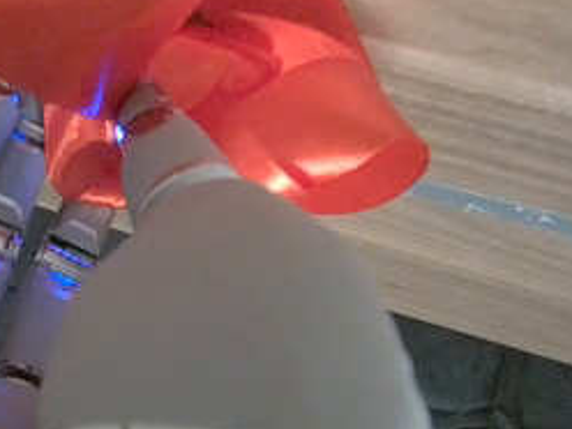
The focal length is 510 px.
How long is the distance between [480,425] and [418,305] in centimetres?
21.8

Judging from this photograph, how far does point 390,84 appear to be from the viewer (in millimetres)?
190

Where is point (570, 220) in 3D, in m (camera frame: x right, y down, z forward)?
(0.110, 0.004, 0.266)

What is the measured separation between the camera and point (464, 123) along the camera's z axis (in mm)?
207

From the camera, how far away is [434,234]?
31.3cm

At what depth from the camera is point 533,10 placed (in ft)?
0.51

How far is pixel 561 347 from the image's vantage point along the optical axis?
1.620 ft

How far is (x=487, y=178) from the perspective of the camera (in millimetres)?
242

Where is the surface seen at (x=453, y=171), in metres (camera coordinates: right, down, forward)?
(0.061, -0.015, 0.241)

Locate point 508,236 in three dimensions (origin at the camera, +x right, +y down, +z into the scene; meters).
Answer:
(0.099, 0.011, 0.296)

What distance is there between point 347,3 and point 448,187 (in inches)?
4.89

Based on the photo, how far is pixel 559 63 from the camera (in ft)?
0.57

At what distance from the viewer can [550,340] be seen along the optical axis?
480 mm

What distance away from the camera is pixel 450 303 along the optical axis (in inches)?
17.35
